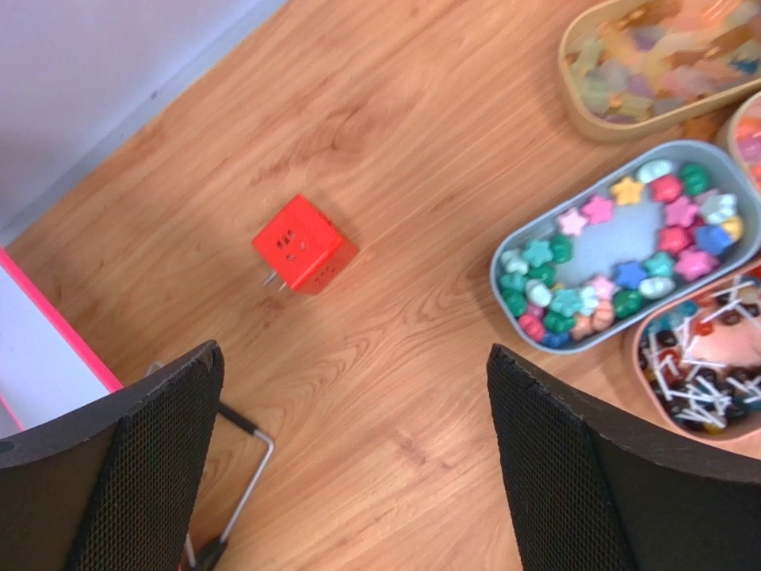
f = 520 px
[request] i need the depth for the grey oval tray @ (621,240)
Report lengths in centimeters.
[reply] ~41.1 cm
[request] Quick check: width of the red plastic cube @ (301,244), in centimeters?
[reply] ~7.3 cm
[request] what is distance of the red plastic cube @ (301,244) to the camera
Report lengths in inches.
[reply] ~16.7 in
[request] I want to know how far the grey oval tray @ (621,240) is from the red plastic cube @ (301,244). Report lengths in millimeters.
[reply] ~259 mm
